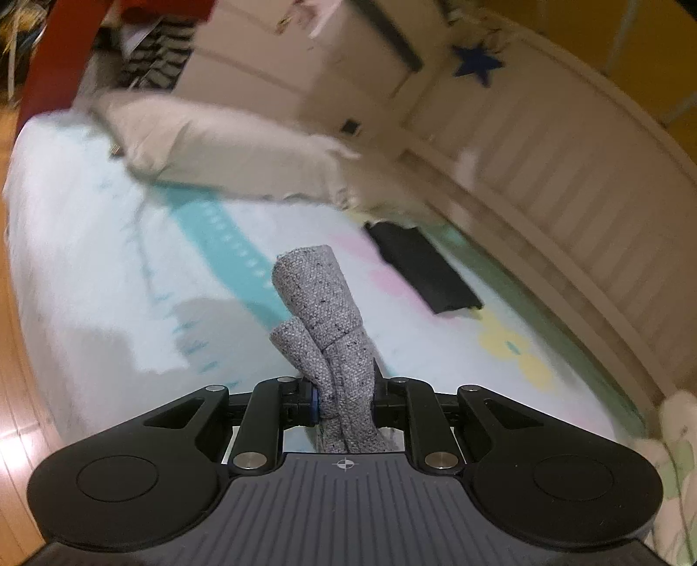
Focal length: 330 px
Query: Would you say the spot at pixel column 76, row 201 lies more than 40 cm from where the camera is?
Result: no
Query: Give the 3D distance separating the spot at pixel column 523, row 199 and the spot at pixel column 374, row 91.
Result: around 71.0 cm
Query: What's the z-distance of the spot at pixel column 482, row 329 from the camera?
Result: around 64.1 cm
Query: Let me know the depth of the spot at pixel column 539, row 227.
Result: around 107.8 cm
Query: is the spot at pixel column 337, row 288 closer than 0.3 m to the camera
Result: yes
